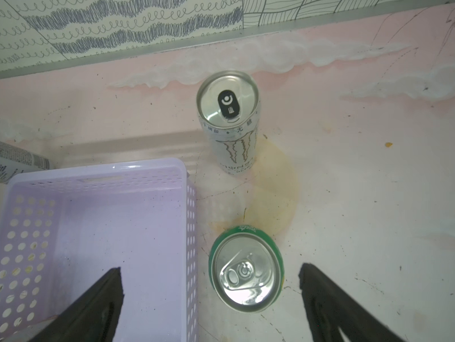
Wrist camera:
sideways alignment to the green can near (247, 269) (centimetres; use signs: + is right): 2.9
remaining stroke from fingertips to the green can near (247, 269) (centimetres): 4.1
